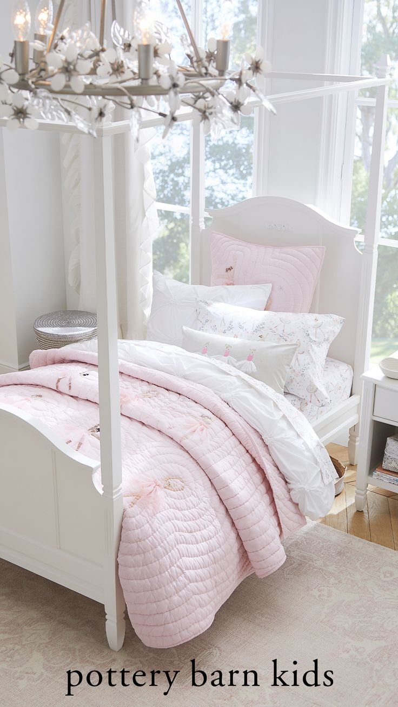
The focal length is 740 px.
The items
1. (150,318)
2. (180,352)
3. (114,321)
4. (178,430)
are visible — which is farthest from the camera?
(150,318)

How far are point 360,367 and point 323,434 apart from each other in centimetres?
43

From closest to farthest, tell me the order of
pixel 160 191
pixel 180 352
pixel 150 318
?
pixel 180 352, pixel 150 318, pixel 160 191

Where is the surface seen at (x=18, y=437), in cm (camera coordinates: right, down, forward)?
(-55, 25, 226)

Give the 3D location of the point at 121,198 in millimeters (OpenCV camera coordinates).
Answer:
(-394, -793, 3811)

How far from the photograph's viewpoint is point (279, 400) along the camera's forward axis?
2623 mm

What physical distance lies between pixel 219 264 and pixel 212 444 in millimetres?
1281

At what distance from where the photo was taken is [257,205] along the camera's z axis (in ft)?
11.1

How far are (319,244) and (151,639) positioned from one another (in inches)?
73.4

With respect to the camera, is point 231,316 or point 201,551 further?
point 231,316

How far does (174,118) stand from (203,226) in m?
2.63

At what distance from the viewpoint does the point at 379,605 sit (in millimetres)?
2424

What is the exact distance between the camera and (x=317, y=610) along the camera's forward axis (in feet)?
7.86

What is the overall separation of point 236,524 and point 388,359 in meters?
0.96

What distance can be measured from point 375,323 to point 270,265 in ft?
1.79

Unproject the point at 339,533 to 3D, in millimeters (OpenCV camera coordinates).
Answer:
(533, 683, 2830)

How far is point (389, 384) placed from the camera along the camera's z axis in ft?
9.03

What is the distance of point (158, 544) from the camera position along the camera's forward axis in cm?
205

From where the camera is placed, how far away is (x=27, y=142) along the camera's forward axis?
3.92m

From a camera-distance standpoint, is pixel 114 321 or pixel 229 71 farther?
pixel 114 321

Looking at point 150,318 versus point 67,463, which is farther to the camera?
point 150,318

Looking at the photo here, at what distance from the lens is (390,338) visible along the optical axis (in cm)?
337

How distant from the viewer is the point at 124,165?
370 cm
